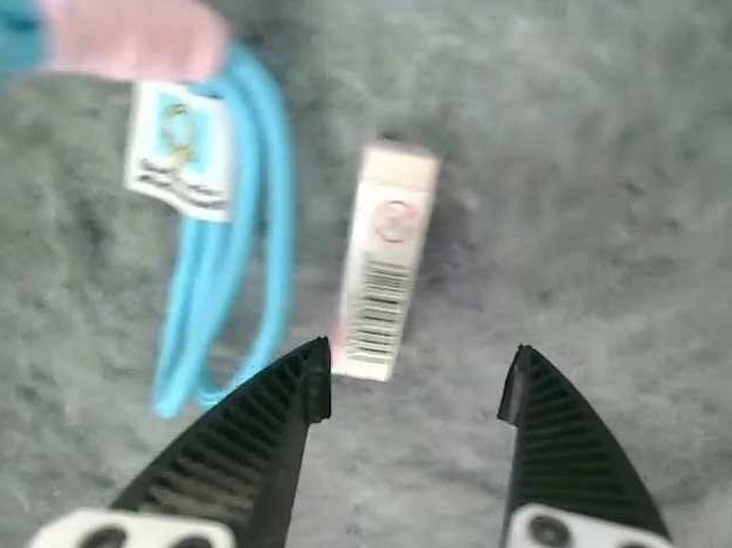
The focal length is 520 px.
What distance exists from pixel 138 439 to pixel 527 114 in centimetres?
14.4

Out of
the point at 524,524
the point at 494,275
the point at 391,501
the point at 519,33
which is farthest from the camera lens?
the point at 391,501

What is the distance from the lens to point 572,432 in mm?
97

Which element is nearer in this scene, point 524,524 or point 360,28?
point 524,524

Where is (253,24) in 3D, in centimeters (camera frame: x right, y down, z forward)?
(-2.5, -5.5, 11.7)

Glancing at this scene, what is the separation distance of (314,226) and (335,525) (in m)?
0.103

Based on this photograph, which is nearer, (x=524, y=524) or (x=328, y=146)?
(x=524, y=524)

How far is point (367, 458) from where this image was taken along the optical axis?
16.2 cm

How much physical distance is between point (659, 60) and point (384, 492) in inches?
5.60

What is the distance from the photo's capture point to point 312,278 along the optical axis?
0.459ft

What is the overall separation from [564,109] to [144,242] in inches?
4.31

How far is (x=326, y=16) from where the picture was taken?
0.116m

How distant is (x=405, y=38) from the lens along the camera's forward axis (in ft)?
0.386

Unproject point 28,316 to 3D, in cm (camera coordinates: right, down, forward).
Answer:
(-9.3, 1.2, 14.6)

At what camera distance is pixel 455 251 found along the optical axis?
13.6cm

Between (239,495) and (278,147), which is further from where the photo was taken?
(278,147)

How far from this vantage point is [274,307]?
13.8cm

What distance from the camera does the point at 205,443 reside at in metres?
0.094

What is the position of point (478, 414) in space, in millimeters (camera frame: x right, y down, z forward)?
(34, 42, 155)

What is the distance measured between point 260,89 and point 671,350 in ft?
0.423

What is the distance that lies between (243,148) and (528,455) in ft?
0.295

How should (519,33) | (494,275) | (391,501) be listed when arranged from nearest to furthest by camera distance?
(519,33) < (494,275) < (391,501)

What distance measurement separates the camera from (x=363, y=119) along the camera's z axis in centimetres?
12.4
